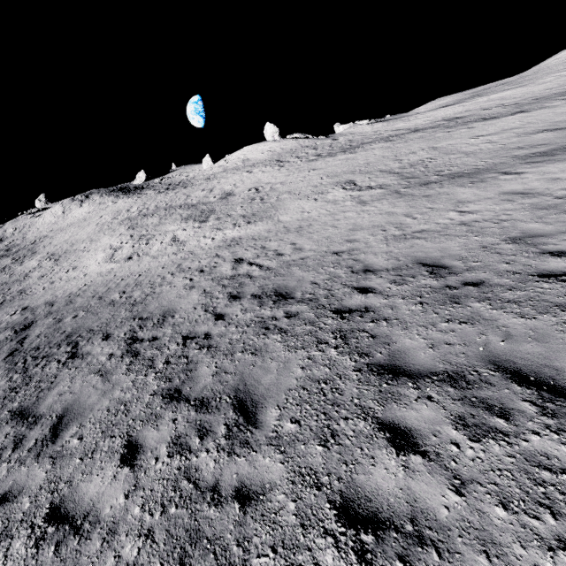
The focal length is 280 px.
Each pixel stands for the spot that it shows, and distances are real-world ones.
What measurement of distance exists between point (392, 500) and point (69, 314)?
14.7 m

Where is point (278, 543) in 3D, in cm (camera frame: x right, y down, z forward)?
(-5, 267, 290)

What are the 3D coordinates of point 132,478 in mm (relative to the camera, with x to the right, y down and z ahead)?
(-2196, 2840, 4121)

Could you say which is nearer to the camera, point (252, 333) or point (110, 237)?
point (252, 333)

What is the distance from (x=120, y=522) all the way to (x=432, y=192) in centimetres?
1479

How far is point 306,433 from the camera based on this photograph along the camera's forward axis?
3949 millimetres

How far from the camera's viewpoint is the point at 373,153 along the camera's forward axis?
24.3m

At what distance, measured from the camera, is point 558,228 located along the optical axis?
23.3ft

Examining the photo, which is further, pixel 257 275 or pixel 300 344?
pixel 257 275

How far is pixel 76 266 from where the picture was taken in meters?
22.1

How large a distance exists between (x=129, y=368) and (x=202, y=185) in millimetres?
36258

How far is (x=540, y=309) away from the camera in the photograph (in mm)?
4797

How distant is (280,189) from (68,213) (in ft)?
146

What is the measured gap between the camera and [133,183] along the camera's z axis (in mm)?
59938

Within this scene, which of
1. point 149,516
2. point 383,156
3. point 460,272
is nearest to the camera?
point 149,516

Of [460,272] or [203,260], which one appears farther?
[203,260]

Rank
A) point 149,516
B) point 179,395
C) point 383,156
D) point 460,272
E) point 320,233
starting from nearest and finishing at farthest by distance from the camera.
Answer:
point 149,516 → point 179,395 → point 460,272 → point 320,233 → point 383,156

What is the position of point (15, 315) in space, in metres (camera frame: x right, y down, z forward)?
(-14.45, 1.74, 15.29)

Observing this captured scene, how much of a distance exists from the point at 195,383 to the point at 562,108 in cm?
2797

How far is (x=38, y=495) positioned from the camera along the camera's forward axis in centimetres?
432

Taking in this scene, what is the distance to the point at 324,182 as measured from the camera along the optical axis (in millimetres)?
21016

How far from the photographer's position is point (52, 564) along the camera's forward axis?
3355 millimetres

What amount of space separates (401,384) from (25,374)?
10368 mm
